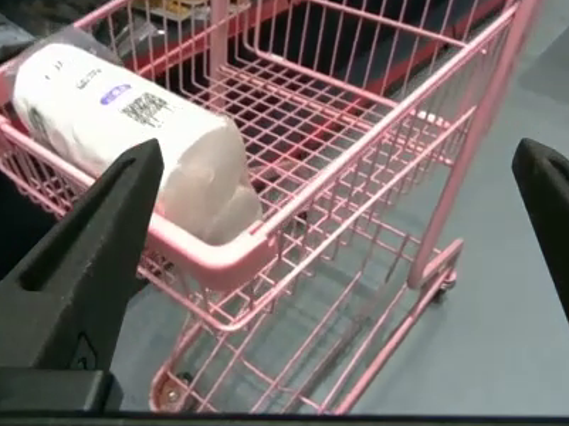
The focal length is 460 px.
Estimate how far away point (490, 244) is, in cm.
116.9
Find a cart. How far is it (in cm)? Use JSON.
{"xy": [219, 2], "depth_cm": 64.2}
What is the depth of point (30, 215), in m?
1.000
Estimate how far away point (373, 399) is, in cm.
90.2
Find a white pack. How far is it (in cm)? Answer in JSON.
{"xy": [124, 128], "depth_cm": 28.8}
